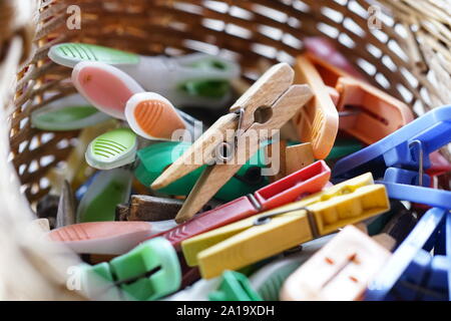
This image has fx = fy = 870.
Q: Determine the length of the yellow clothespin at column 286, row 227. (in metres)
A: 0.069 metres
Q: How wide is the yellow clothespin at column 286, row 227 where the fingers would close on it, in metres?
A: 0.013 metres
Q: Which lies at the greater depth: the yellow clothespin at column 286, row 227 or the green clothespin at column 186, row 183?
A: The green clothespin
